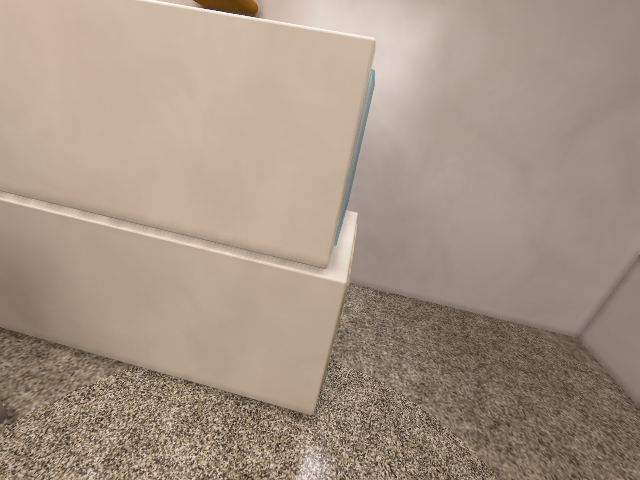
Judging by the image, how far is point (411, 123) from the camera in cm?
158.8

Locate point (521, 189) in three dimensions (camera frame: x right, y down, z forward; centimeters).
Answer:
(114.1, -28.6, 163.0)

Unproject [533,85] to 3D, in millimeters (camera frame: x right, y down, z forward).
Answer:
(1058, -766, 1427)

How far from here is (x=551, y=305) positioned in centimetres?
188.4

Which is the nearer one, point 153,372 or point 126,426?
point 126,426

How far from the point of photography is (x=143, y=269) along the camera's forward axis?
3.246 ft

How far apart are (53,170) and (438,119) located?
1.685 m

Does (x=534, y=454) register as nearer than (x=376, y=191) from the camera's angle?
Yes

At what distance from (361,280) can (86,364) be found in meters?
1.544

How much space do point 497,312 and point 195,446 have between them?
1.926 metres

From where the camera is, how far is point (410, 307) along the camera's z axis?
1.932 metres

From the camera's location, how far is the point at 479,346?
170.2 cm

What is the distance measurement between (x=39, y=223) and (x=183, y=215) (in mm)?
527

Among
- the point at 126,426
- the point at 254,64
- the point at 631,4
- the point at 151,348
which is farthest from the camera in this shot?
the point at 631,4

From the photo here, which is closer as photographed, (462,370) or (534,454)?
(534,454)

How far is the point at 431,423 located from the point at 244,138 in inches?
52.22

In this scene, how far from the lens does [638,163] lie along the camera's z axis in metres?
1.485

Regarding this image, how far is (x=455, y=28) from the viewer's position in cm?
138.9

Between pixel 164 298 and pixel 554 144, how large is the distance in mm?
1985

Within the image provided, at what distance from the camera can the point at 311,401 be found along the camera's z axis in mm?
1121

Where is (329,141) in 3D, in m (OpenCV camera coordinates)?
(0.025, -0.257, 0.751)

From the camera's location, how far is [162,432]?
1018 mm

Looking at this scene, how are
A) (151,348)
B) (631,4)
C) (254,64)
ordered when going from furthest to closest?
1. (631,4)
2. (151,348)
3. (254,64)
